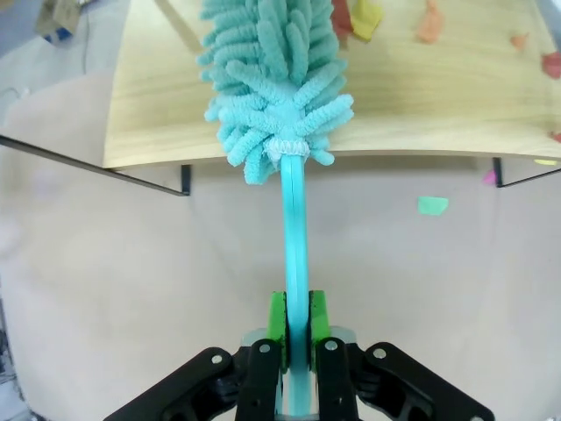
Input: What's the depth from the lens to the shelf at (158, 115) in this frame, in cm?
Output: It's about 21.0 cm away.
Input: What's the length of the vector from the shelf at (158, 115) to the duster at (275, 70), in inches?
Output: Just about 4.8 in.
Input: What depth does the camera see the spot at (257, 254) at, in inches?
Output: Roughly 14.3 in from the viewpoint.
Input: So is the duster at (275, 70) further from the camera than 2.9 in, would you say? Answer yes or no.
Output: Yes
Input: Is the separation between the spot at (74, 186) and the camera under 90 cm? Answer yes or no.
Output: Yes
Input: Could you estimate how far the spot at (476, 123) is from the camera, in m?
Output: It's about 0.191 m away.
